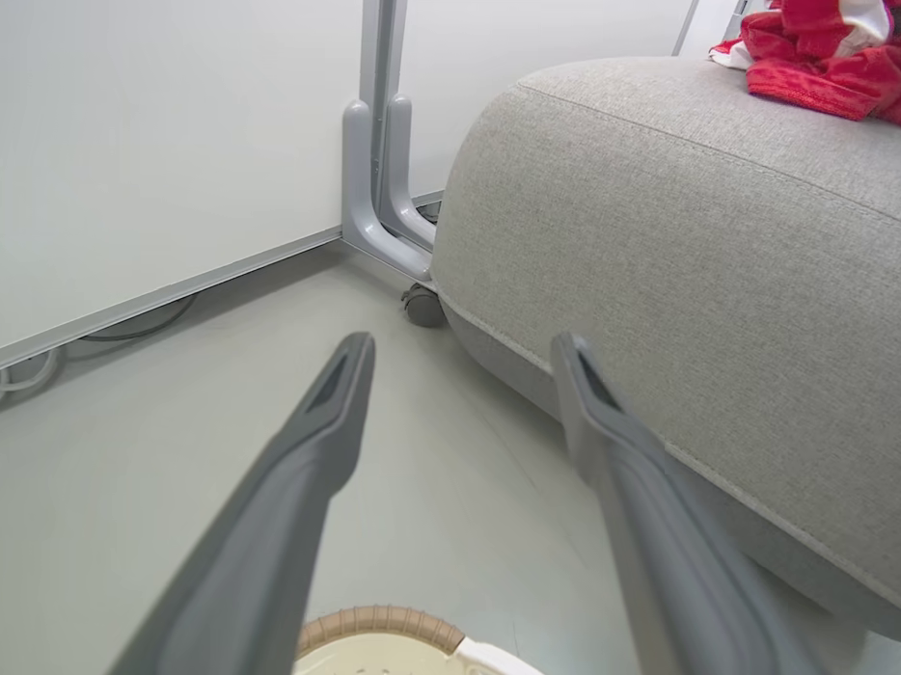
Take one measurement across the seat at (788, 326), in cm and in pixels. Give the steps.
True size ≈ 32.1 cm
Edge pixels: (744, 542), (831, 117)
Size in pixels = √((831 − 744)² + (542 − 117)²) = 434 px
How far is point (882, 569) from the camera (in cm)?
29.6
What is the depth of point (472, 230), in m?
0.433
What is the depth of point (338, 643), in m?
0.219
